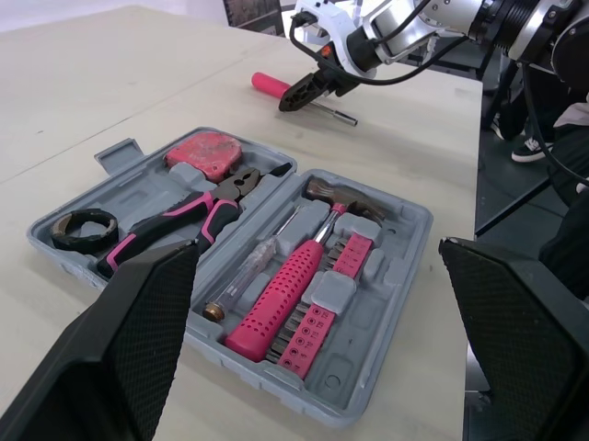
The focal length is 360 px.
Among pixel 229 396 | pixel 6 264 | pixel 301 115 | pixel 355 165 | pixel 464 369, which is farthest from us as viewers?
pixel 301 115

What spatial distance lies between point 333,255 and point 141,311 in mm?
200

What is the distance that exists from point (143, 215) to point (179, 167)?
2.60 inches

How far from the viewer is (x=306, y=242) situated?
0.862 ft

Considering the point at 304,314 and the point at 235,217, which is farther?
the point at 235,217

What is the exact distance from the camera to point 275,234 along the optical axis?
0.268 metres

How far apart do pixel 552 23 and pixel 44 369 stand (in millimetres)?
399

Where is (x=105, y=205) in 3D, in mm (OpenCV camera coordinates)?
(-147, -13, 276)

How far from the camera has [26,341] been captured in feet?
0.666

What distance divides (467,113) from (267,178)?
14.34 inches

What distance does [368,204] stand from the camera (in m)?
0.302

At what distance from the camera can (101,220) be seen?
0.260 m

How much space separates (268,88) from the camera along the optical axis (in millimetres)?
505

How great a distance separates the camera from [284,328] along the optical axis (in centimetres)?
21.2

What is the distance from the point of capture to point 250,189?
304mm

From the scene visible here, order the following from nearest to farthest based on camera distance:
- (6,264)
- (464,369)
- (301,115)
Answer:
(464,369) < (6,264) < (301,115)

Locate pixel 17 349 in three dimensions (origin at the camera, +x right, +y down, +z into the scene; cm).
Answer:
(-15.5, 7.1, 19.9)

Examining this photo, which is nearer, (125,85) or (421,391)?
(421,391)

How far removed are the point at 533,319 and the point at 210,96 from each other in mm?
489

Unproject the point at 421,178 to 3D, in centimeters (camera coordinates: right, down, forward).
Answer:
(13.2, -4.5, 37.5)

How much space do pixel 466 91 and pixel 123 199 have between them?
0.558m

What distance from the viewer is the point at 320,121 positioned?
45.4 centimetres

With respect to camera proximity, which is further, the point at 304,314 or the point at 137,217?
the point at 137,217
